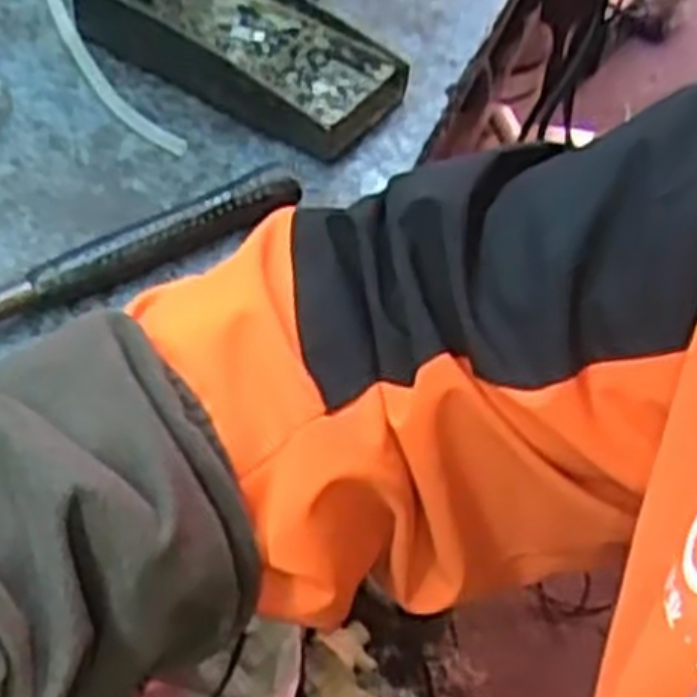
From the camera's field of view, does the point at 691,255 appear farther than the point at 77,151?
No

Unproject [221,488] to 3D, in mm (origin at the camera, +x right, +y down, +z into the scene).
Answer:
(-38, 41, 344)

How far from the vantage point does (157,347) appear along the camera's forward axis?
0.365m

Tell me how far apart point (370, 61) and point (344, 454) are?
28.5 centimetres

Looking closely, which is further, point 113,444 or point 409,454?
point 409,454

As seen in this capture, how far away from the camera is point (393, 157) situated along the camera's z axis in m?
0.558

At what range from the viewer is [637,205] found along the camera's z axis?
0.337 meters

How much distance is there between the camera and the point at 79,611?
304 millimetres

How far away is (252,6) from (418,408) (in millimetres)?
321

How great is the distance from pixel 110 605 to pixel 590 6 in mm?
838

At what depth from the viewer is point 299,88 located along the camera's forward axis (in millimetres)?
581

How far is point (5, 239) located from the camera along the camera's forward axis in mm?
505

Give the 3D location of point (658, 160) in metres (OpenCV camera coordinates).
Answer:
(0.087, -0.053, 0.335)

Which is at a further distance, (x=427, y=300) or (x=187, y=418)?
(x=427, y=300)

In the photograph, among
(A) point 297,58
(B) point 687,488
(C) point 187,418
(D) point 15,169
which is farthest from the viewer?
(A) point 297,58

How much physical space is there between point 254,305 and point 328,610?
0.101 meters

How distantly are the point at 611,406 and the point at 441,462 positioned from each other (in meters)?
0.061

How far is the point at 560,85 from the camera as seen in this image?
3.540ft

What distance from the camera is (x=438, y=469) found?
1.255 feet

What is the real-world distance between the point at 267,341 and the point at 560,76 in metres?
0.764

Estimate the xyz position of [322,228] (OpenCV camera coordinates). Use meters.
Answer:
(-0.009, -0.040, 0.395)

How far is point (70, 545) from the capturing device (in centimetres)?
30.6

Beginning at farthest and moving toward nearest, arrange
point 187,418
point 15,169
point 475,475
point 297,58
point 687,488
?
point 297,58 > point 15,169 > point 475,475 > point 187,418 > point 687,488
